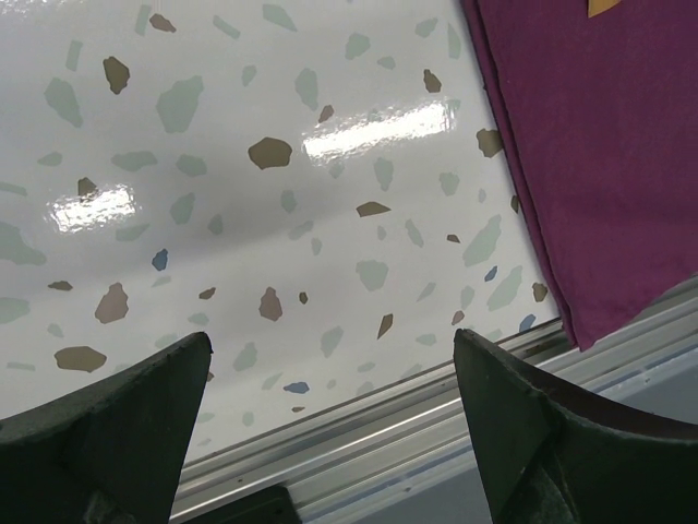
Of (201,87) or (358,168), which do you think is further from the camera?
(358,168)

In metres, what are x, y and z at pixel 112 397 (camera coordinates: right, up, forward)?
(-0.051, -0.028, 0.088)

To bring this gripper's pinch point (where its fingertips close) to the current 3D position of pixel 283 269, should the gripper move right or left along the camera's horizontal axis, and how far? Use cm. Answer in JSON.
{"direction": "left", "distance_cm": 2.9}

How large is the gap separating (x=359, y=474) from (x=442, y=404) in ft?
0.27

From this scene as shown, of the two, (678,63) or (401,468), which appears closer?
(678,63)

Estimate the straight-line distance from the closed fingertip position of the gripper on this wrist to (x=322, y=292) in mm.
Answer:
85

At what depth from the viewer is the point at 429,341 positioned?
10.88 inches

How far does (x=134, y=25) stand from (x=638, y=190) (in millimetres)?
290

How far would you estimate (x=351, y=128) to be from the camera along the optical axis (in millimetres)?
197

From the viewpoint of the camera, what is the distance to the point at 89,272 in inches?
7.38

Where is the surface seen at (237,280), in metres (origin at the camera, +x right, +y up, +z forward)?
(-0.059, -0.007, 0.213)

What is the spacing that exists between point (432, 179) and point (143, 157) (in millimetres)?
137

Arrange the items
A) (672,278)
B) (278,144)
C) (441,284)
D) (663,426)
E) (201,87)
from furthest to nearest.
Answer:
(672,278)
(441,284)
(278,144)
(201,87)
(663,426)

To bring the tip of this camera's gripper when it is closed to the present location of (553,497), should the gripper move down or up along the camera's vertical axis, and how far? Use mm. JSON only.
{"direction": "down", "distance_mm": 18}

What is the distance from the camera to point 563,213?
258 millimetres

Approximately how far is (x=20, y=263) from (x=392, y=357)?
7.85 inches

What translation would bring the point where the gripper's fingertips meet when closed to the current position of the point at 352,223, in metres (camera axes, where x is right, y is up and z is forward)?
(0.007, 0.046, 0.071)

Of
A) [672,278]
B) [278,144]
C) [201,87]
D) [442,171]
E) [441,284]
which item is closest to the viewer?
[201,87]

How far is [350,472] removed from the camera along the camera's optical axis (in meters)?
0.31

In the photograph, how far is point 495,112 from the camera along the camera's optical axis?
0.21m

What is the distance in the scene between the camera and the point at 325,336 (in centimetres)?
24.7

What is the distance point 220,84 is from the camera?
17.1 cm

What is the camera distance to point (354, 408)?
284 mm

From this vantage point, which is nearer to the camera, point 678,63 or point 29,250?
point 29,250

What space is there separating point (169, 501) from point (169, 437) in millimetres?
18

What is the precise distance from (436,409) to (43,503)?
0.28 metres

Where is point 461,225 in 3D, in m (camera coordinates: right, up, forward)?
(0.060, 0.023, 0.243)
